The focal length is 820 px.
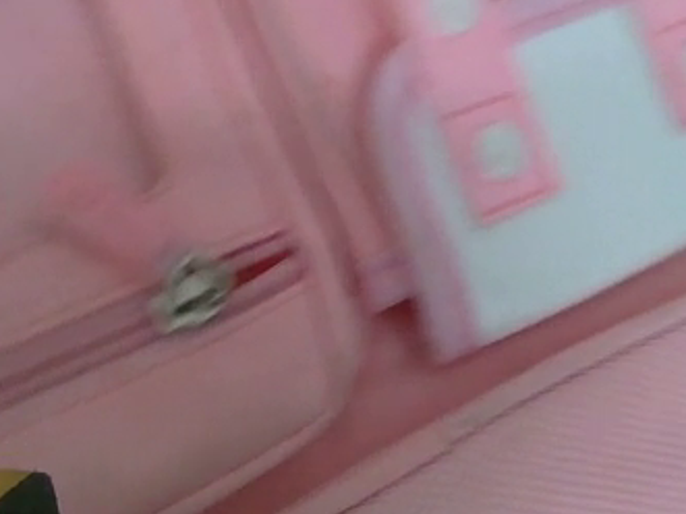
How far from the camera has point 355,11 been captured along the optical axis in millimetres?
176

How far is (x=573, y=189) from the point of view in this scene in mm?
181

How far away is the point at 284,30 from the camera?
6.83 inches

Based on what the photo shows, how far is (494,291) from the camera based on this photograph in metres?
0.174

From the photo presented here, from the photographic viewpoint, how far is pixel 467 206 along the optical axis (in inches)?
6.86

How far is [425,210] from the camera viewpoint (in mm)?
172

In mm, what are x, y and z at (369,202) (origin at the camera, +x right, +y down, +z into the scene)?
(6, -12, 172)

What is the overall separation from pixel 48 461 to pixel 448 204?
0.093 meters

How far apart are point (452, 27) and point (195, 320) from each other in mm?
85

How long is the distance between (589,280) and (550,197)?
2.0 cm

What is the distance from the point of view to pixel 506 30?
0.182m

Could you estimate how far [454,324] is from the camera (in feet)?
0.562

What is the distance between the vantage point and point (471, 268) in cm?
17.3

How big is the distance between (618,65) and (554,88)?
0.019 m

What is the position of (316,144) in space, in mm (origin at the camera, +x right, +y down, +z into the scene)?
(-6, -24, 173)

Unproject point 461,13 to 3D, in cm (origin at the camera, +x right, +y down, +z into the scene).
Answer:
(2.7, -5.5, 18.0)
